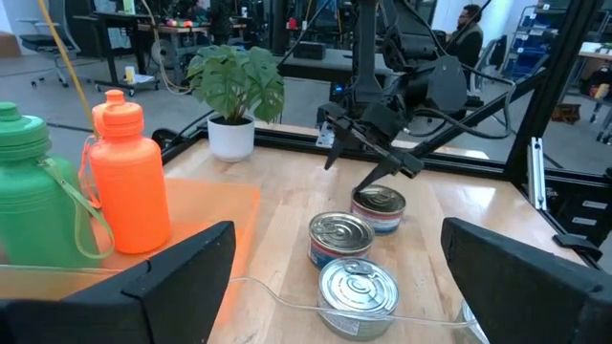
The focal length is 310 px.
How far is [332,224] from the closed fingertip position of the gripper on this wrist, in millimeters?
303

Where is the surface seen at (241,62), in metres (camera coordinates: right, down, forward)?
(-0.117, -0.196, 0.537)

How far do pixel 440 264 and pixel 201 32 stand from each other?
206.60 inches

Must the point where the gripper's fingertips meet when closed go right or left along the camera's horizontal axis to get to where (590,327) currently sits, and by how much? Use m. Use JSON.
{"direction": "right", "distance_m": 0.041}

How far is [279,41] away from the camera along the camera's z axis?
1.12 metres

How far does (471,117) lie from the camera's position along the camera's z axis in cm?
62.7

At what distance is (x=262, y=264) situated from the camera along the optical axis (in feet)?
1.29

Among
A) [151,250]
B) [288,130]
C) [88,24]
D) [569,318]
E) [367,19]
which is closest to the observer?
[569,318]

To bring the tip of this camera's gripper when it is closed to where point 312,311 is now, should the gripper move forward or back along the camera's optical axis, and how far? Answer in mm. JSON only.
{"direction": "forward", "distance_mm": 227}

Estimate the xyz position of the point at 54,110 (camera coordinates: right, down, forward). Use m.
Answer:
(-2.651, -0.674, 3.192)

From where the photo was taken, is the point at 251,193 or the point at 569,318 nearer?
the point at 569,318

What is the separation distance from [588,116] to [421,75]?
5688 mm

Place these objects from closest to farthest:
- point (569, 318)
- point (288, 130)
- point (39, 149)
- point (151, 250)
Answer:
point (569, 318)
point (39, 149)
point (151, 250)
point (288, 130)

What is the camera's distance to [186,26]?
14.094ft

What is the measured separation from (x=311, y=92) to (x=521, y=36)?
3609 millimetres

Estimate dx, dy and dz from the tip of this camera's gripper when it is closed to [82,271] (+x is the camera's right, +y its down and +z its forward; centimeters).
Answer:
(-21.9, 7.0, 17.3)

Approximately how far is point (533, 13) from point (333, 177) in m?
5.79

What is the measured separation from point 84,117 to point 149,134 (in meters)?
0.89

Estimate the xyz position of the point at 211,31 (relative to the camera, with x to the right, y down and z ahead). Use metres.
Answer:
(-1.516, -2.259, 4.829)

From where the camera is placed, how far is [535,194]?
0.59 meters

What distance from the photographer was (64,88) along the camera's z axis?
153.28 inches

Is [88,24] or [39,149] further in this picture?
[88,24]

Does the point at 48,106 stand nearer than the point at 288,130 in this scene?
No

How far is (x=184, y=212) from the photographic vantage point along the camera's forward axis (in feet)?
1.46

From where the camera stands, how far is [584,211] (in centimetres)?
66.5

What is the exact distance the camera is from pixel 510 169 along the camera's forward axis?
2.197 ft

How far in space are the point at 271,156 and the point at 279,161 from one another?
3.3cm
